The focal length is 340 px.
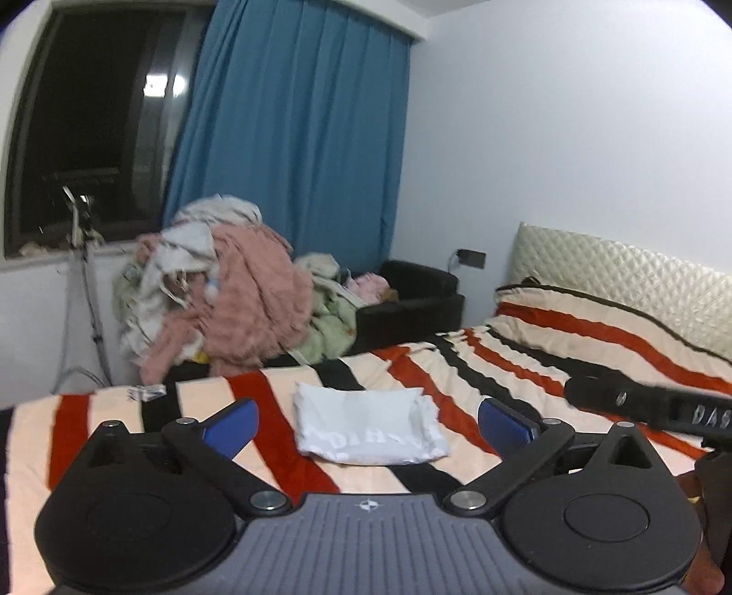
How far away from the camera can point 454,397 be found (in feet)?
2.768

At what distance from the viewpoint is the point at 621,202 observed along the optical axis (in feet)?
3.566

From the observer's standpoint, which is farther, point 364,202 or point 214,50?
point 364,202

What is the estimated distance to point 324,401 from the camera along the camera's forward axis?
0.720 meters

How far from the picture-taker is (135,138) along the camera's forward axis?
1.283m

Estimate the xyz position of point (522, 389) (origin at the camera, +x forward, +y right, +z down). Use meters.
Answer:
(0.901, 0.440, 0.197)

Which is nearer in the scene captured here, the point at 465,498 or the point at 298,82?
the point at 465,498

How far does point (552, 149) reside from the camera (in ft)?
4.239

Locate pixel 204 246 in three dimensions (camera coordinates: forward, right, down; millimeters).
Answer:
(1190, -636, -285)

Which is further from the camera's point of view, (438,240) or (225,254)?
(438,240)

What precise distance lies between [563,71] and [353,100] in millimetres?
1281

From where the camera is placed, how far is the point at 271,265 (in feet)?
4.469

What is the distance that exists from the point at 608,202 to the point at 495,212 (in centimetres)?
61.4

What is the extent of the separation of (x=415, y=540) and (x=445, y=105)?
2.188 meters

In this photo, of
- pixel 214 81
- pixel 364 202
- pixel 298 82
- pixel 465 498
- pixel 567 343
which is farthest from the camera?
pixel 364 202

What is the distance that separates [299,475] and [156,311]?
99.0 centimetres

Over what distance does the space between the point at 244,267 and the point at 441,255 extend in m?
1.168

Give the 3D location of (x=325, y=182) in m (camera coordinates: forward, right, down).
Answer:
(1.910, -0.259, -0.824)

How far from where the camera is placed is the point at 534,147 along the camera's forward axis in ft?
4.483

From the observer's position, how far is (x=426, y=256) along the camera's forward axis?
6.733 ft

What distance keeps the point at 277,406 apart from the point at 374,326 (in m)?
0.846

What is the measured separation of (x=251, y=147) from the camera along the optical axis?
5.103 feet

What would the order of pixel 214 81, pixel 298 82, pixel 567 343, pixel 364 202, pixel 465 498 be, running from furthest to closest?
pixel 364 202 > pixel 298 82 > pixel 214 81 > pixel 567 343 > pixel 465 498
